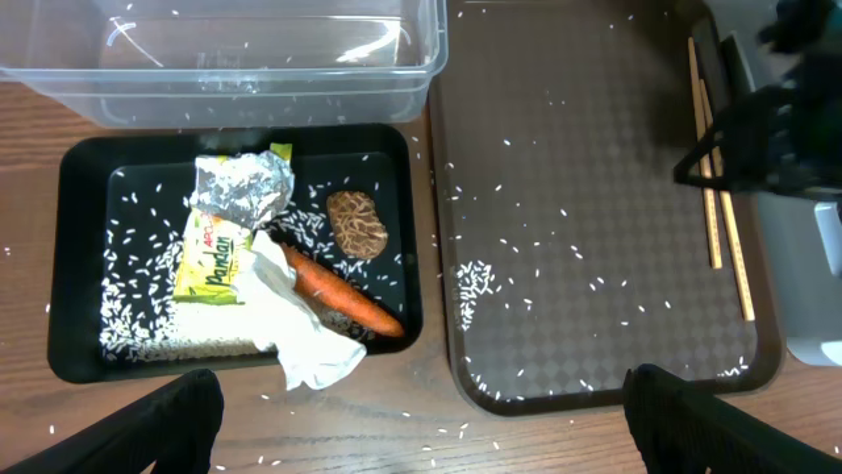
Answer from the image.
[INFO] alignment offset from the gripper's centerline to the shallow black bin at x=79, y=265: 27.2 centimeters to the left; 9.4 centimeters down
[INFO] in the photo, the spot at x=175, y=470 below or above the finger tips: below
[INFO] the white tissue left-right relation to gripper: left
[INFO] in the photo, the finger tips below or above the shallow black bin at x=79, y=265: below
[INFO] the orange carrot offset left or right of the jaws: 6.7 centimeters to the left
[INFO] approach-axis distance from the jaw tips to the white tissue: 16.2 centimeters
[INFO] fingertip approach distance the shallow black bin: 21.8 centimeters
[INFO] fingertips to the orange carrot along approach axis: 21.3 centimeters
